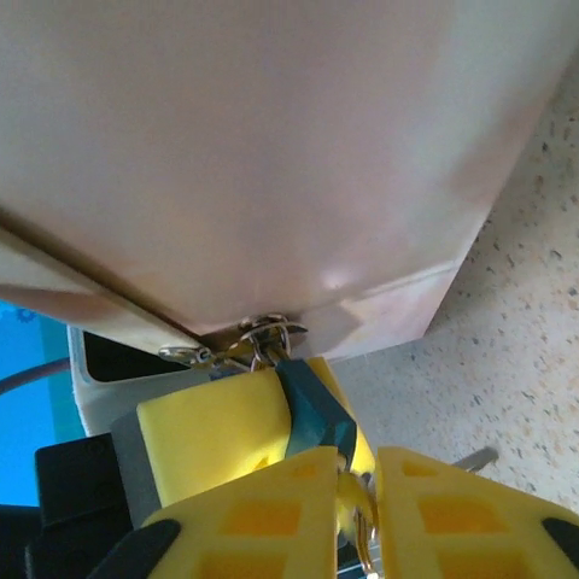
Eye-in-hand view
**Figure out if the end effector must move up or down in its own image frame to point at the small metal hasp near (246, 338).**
up

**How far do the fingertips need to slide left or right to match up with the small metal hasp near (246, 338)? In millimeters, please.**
left by 27 millimetres

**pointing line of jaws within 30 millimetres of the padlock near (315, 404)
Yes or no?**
yes

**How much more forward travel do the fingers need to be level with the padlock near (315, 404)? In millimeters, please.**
about 10 millimetres

